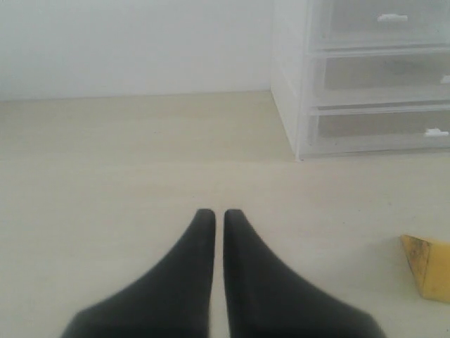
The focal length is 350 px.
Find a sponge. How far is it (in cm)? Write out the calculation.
Pixel: (428, 266)
Opposite edges: (425, 239), (425, 298)
Span in pixels = 298 − 239 = 59 px
Actual span ≈ 5.0 cm
Depth = focal length × actual span / span in pixels = 350 × 5.0 / 59 = 29.7 cm
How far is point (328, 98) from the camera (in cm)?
44.3
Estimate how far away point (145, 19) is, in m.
0.615
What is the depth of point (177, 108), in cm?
64.9
